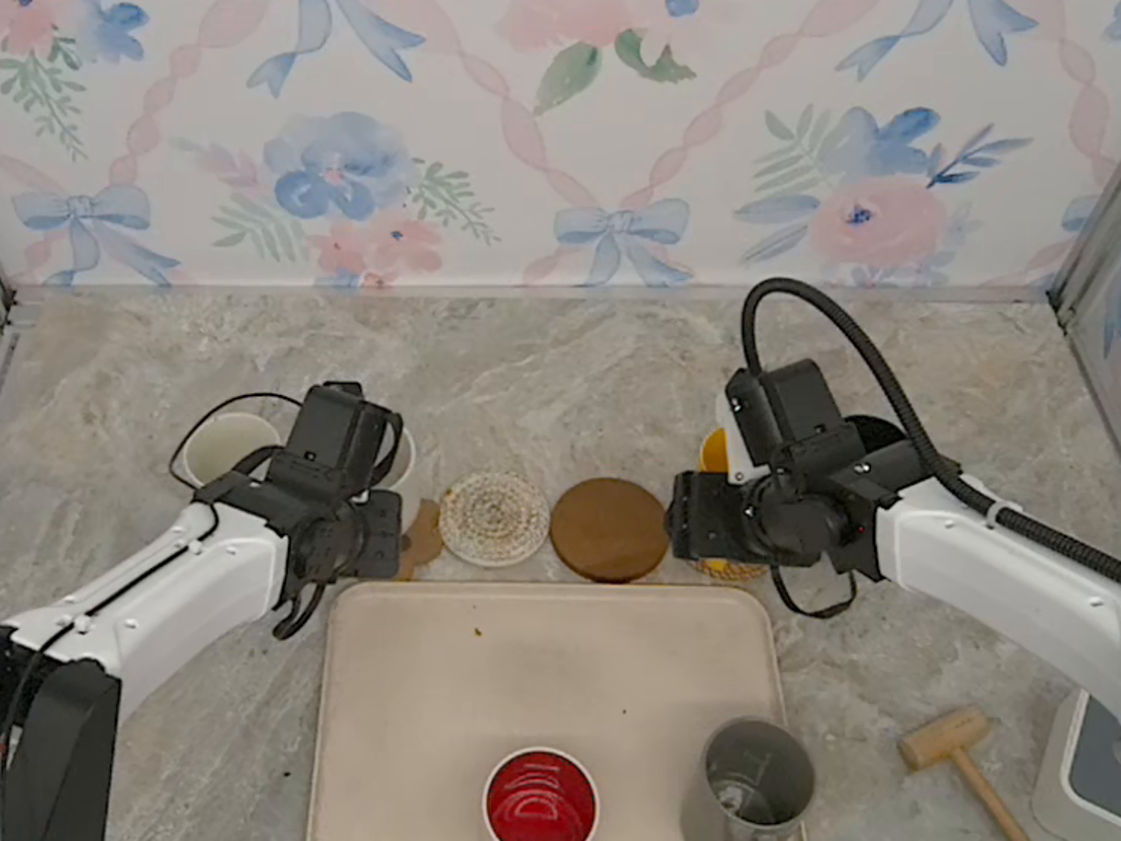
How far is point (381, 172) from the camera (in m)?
1.15
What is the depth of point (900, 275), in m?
1.26
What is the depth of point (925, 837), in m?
0.87
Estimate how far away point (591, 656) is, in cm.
96.2
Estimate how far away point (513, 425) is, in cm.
112.1
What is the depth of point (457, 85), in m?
1.07
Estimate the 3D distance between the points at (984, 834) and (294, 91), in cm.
87.1
